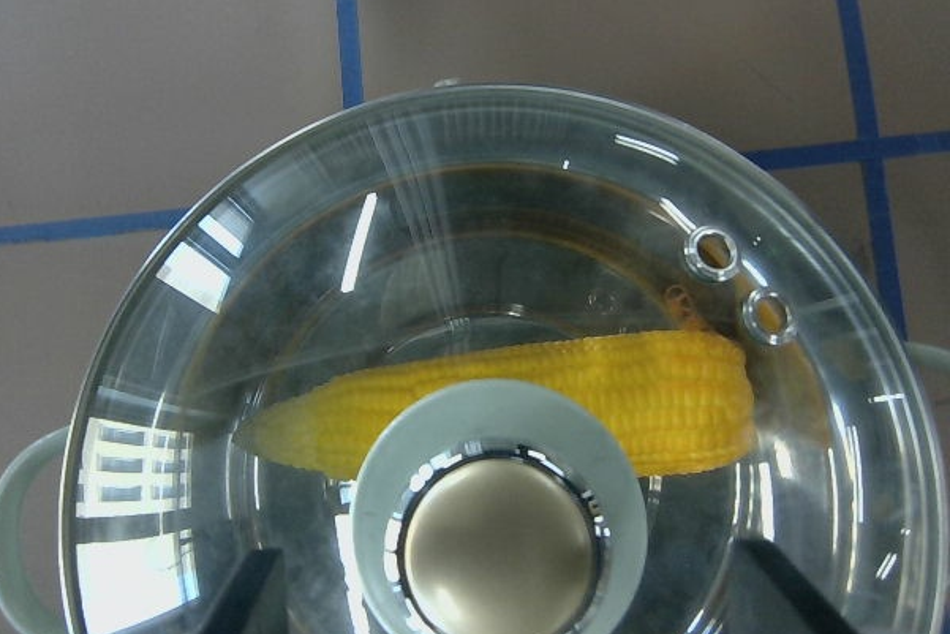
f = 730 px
Robot, how far are your fingertips from the corn?
Answer:
About 10.1 cm.
As seen by the hand camera, should the hand move up or down to line up on the lid located at (280, 261)?
Answer:
Up.
In the approach direction, what's the distance between the fingertips and the lid located at (280, 261)?
Answer:
About 8.1 cm.
Which way should the end effector shift to line up with the lid located at (280, 261), left or right?
Answer:
Left.
